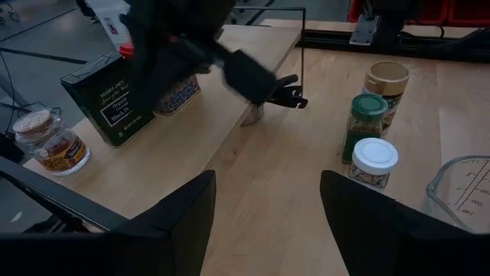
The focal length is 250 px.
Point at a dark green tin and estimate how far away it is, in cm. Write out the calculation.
Location: (108, 98)
Opposite edges: (87, 63), (138, 130)
Span in the image = √((138 - 87)² + (130 - 63)²) = 84 px
True span ≈ 8.3 cm
Depth = focal length · true span / span in the image = 250 · 8.3 / 84 = 24.7 cm
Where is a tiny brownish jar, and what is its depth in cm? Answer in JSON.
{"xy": [48, 142], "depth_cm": 23.0}
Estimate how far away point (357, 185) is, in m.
0.088
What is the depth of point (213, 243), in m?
0.333
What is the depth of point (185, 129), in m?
0.278
